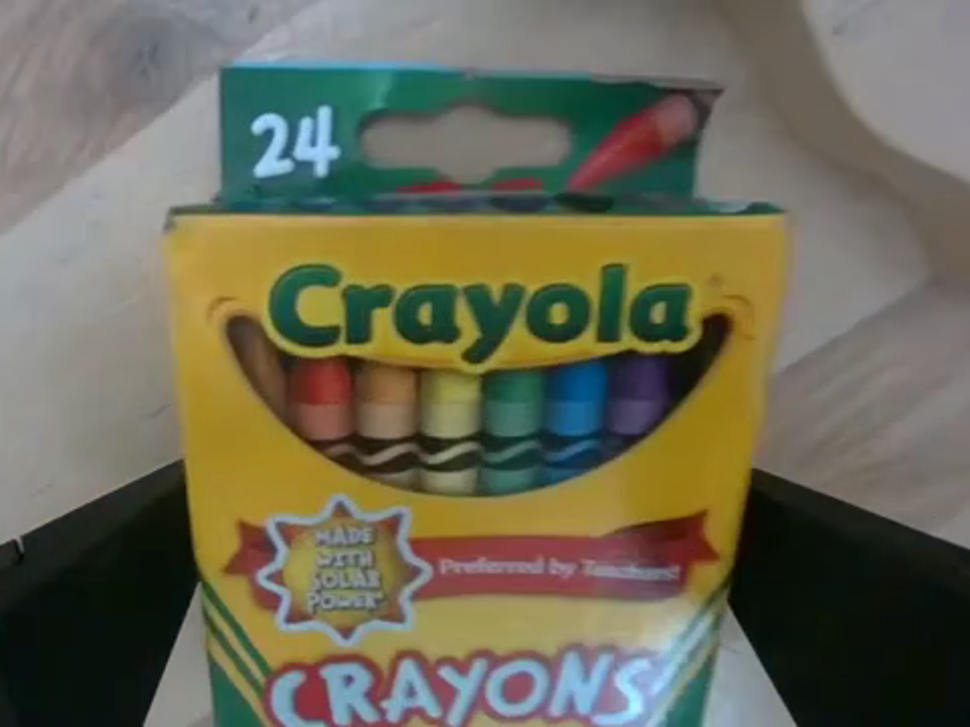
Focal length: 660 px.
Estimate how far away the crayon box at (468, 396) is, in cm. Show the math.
Real span ≈ 6.7 cm
Edges: (178, 396), (762, 396)
Apparent span = 762 − 178 = 584 px
Depth = focal length × real span / apparent span = 660 × 6.7 / 584 = 7.6 cm
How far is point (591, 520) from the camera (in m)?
0.077
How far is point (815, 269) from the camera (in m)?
0.105
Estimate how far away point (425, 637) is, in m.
0.080
